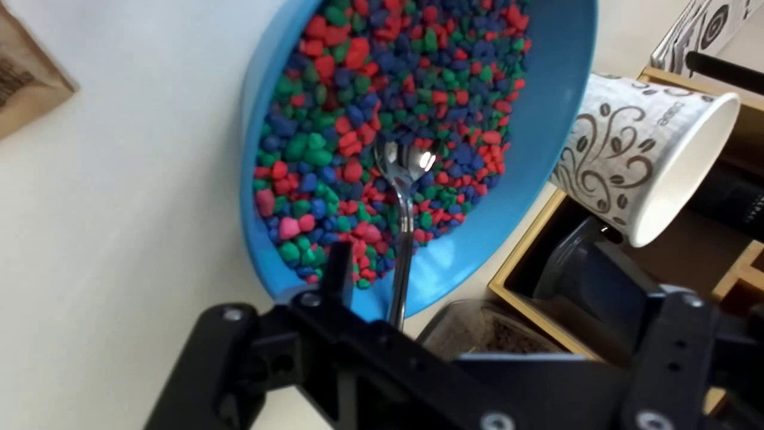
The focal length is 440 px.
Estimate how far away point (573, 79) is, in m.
0.210
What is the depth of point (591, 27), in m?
0.188
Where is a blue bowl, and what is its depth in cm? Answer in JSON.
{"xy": [563, 18], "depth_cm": 19.0}
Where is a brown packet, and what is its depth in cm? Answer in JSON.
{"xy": [36, 87], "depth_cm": 13.0}
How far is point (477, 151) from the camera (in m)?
0.233
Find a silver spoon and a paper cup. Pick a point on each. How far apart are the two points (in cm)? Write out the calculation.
Silver spoon: at (404, 162), depth ≈ 19.9 cm
Paper cup: at (651, 132), depth ≈ 21.1 cm
Difference in the image plane ≈ 12.1 cm
Depth difference = 21.1 - 19.9 = 1.2 cm
Total distance = √(difference in the image plane² + depth difference²) = √(12.1² + 1.2²) = 12.2 cm
